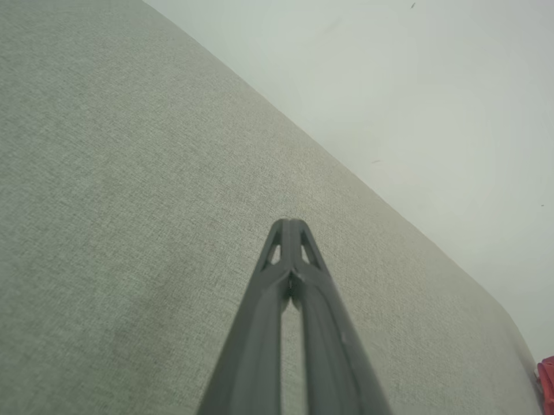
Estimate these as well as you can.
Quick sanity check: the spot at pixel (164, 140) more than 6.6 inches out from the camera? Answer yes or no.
yes
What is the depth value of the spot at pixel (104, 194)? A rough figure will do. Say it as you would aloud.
seven inches
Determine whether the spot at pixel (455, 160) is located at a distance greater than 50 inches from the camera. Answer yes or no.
no
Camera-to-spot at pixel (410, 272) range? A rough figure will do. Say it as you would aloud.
fourteen inches
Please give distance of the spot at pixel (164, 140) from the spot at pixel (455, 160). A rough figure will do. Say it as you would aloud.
twenty-five inches
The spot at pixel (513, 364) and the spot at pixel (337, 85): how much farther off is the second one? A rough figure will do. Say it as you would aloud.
seven inches
